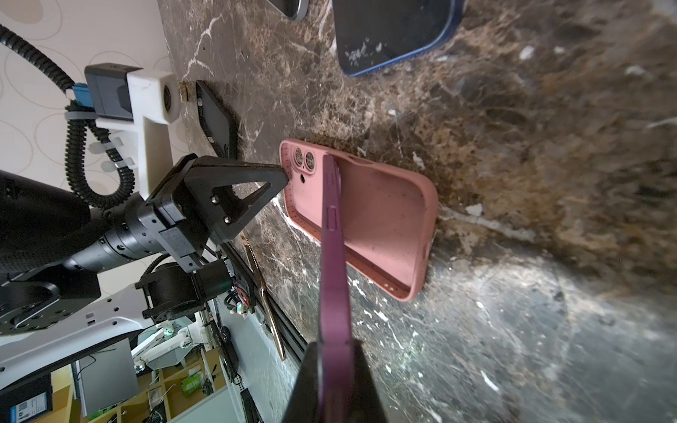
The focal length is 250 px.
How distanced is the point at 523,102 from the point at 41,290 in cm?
34.3

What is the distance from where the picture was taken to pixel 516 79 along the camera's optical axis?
0.093m

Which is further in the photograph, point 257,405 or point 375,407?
point 257,405

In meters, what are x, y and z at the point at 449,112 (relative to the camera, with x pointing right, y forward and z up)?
(0.050, 0.114, 0.042)

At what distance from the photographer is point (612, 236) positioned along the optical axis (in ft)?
0.273

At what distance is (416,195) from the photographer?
0.433 feet

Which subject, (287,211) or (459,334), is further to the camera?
(287,211)

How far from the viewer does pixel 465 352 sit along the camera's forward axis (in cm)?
13.8

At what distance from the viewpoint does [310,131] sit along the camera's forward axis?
20.0 centimetres

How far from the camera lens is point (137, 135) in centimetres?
18.4

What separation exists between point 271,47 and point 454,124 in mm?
176

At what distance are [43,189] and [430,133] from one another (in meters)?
0.262

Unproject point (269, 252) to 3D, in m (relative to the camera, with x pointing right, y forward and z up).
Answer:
(-0.095, 0.344, -0.053)

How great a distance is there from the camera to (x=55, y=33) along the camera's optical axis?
0.472m

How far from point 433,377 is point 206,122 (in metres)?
0.451

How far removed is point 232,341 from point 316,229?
2.372ft

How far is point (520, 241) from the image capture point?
104 millimetres

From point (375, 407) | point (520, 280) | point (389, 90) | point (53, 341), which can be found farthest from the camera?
point (53, 341)

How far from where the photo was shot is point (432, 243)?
5.38 inches

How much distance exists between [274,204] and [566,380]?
26.1 cm

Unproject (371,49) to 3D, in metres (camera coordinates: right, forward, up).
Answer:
(0.017, 0.129, 0.078)

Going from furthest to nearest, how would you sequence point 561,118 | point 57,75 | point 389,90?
point 57,75, point 389,90, point 561,118

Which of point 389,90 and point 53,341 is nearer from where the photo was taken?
point 389,90
